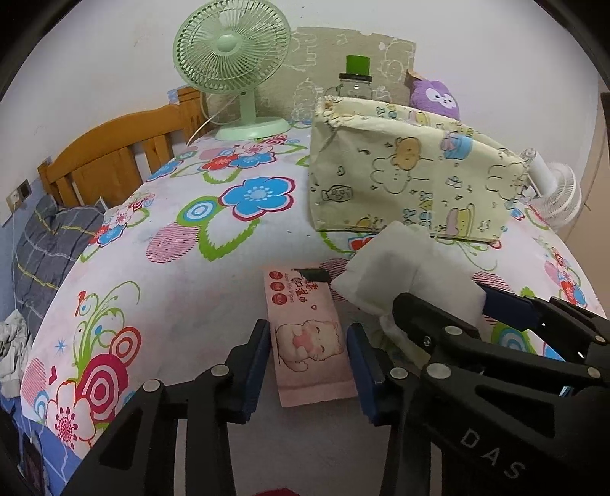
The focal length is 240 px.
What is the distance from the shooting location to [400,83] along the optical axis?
17.76 inches

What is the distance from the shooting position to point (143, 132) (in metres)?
0.490

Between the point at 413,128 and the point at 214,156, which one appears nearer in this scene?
the point at 413,128

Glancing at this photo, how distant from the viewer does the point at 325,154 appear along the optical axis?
0.461ft

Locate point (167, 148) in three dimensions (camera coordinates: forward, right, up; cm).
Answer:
(54.9, -42.0, 35.5)

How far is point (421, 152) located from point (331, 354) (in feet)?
0.456

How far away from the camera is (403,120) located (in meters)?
0.235

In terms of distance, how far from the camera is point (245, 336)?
0.131 m

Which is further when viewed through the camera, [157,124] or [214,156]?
[157,124]

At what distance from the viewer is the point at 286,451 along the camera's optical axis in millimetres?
86

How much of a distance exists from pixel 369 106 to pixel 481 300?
0.806 feet

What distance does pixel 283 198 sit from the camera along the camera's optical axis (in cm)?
23.8

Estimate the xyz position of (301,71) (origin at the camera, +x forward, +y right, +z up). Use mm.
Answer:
(447, -16, 502)

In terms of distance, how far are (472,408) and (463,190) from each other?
0.170m

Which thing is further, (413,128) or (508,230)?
(508,230)

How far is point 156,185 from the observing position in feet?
0.937

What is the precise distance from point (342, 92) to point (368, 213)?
39.0 cm

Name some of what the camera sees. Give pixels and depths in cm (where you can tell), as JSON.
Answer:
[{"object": "flowered bedspread", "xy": [190, 267], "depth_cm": 17.0}, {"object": "pouch", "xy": [308, 337], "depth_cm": 11.8}, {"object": "white fan", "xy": [556, 187]}, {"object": "wooden headboard", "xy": [110, 152]}, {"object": "glass jar", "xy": [356, 82]}, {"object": "green desk fan", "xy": [230, 65]}]
